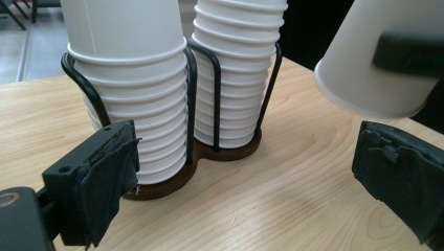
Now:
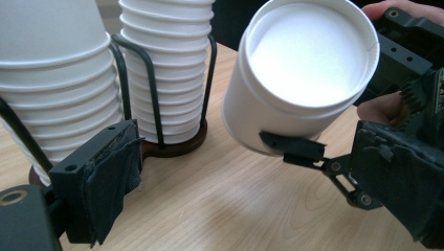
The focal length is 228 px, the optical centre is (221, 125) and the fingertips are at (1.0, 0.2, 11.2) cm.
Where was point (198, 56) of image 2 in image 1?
[263, 64]
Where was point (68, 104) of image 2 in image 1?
[144, 100]
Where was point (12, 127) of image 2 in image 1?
[98, 116]
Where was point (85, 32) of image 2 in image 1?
[168, 36]
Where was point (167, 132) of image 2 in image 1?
[223, 136]
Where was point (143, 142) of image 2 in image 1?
[198, 144]
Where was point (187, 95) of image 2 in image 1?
[248, 101]
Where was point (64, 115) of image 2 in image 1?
[140, 110]
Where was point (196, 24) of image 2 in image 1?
[266, 30]
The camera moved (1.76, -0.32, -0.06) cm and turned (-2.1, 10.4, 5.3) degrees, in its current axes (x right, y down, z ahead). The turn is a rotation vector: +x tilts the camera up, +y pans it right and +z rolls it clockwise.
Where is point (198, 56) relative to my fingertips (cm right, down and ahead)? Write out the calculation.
Match in image 1: (263, 64)
Lens distortion: small
Corrected for the turn = (263, 64) rotated by (2.1, -10.4, -5.3) degrees = (215, 54)
Disparity in x = 215 − 198 = 17 px
Pixels from centre = 215 − 221 = -6 px
Depth = (focal length × move right − pixels from centre × move ahead) / disparity = (228 × 1.76 − (-6) × (-0.06)) / 17 = (401.28 − 0.36) / 17 = 400.92 / 17 = 23.6 cm
Right of the camera = (x − centre x) × depth / focal length = (198 − 221) × 23.6 / 228 = -2.4 cm
Down from the camera = (y − centre y) × depth / focal length = (56 − 125) × 23.6 / 228 = -7.1 cm
Offset = (right, down, depth) − fingertips = (-2.4, -7.1, 23.6) − (1.0, 0.2, 11.2) = (-3.4, -7.3, 12.4) cm
Is that point where the fingertips would close? no
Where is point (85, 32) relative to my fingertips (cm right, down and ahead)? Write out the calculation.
Match in image 1: (168, 36)
Lens distortion: small
Corrected for the turn = (168, 36) rotated by (2.1, -10.4, -5.3) degrees = (111, 28)
Disparity in x = 111 − 85 = 26 px
Pixels from centre = 111 − 221 = -110 px
Depth = (focal length × move right − pixels from centre × move ahead) / disparity = (228 × 1.76 − (-110) × (-0.06)) / 26 = (401.28 − 6.6) / 26 = 394.68 / 26 = 15.2 cm
Right of the camera ≈ -9.2 cm
Down from the camera ≈ -6.3 cm
Offset = (right, down, depth) − fingertips = (-9.2, -6.3, 15.2) − (1.0, 0.2, 11.2) = (-10.2, -6.5, 4.0) cm
Is that point where the fingertips would close? no
